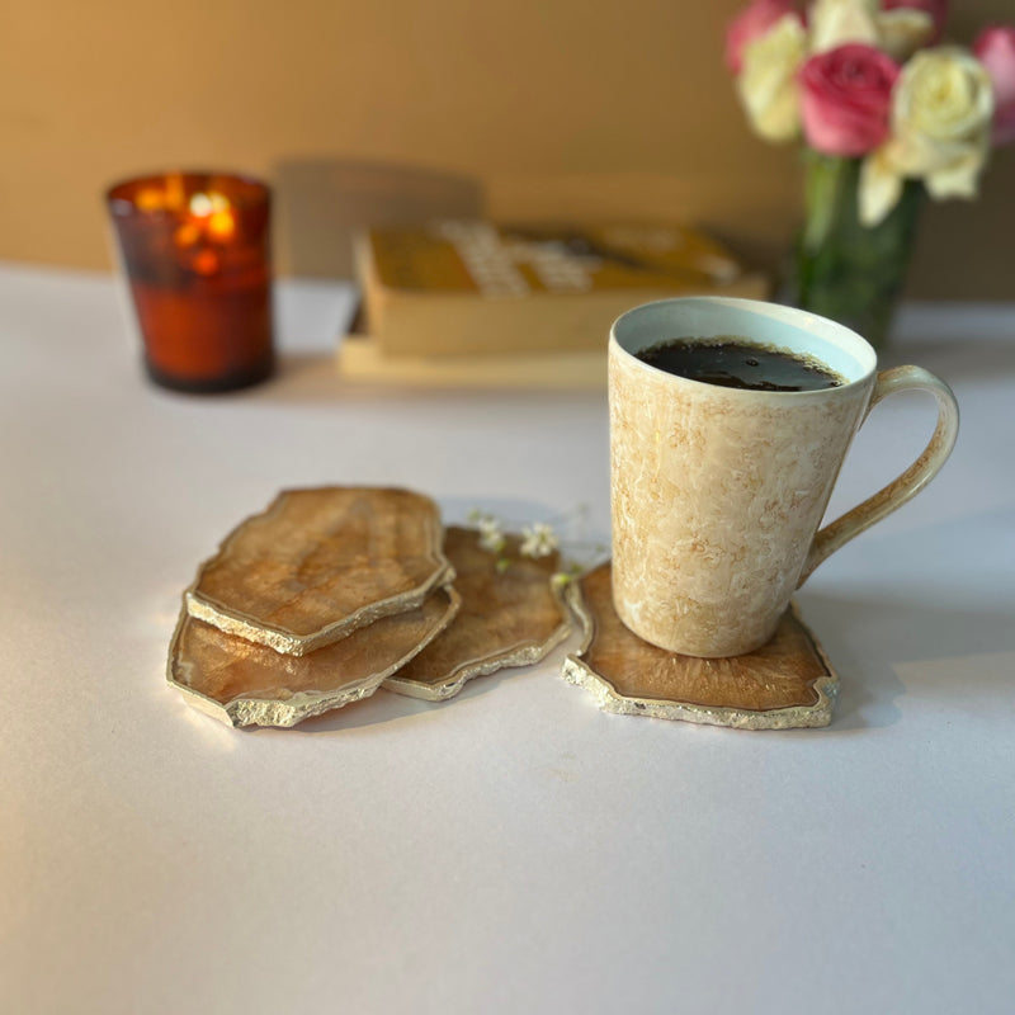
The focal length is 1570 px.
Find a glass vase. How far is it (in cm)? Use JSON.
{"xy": [851, 250], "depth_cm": 73.9}
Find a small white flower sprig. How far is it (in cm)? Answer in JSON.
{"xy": [530, 546], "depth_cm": 60.8}
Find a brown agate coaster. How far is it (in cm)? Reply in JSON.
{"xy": [289, 676], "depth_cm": 53.6}
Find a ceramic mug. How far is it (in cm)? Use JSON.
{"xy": [739, 472], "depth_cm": 51.3}
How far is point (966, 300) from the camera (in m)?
0.84
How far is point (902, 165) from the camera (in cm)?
69.3
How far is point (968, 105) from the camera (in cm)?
67.1
